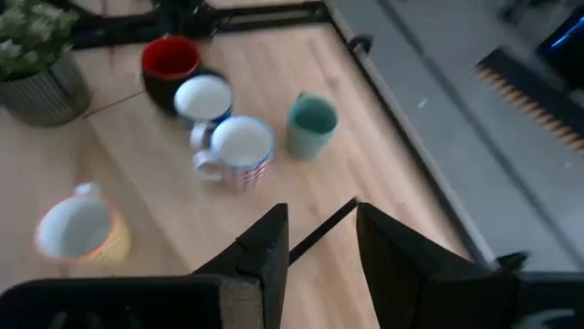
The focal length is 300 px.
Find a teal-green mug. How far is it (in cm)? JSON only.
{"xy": [313, 120], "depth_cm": 58.0}
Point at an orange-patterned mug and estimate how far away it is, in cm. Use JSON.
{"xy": [82, 234], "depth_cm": 39.1}
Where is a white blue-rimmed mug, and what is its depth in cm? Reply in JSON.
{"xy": [232, 163], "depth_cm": 38.7}
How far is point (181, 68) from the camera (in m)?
0.488
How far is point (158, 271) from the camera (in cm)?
44.6
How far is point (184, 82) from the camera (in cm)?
44.4
